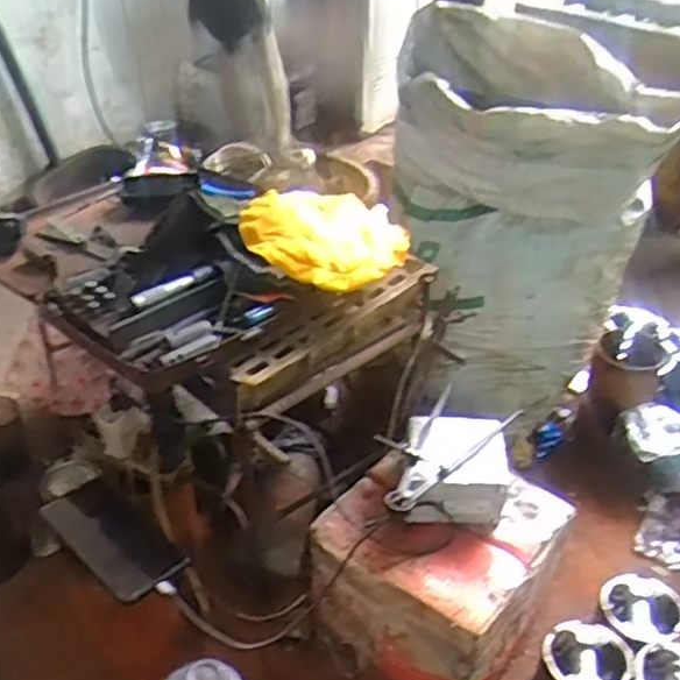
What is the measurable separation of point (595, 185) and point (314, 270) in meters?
0.443

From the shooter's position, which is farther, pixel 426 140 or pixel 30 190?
pixel 30 190

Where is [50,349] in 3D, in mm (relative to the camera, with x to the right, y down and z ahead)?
(-421, 15, 1120)

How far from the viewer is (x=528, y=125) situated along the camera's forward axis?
1017 mm

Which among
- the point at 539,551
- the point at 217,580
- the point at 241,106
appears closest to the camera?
the point at 539,551

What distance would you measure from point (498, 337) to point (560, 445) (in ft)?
0.727

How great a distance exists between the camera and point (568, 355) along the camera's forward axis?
1171 millimetres

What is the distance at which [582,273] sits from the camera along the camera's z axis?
1.121 meters

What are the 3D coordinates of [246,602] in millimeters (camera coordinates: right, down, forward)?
(-116, 325, 927)

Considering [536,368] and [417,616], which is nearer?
[417,616]

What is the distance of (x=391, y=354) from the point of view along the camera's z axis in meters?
1.271

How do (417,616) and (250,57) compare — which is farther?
(250,57)

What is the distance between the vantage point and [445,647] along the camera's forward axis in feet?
2.479

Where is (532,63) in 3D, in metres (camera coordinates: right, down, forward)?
(0.282, -0.402, 1.168)

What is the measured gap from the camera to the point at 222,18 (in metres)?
0.964

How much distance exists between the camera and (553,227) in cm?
106.4

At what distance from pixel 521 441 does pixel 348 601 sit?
0.433 metres

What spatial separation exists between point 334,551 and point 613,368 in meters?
0.568

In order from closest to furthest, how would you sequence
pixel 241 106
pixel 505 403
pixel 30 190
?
pixel 241 106
pixel 505 403
pixel 30 190

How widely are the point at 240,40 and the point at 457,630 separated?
73.1cm

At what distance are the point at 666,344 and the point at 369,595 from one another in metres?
0.736

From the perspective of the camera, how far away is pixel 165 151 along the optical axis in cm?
113.8

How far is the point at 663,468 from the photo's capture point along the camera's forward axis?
1081 mm
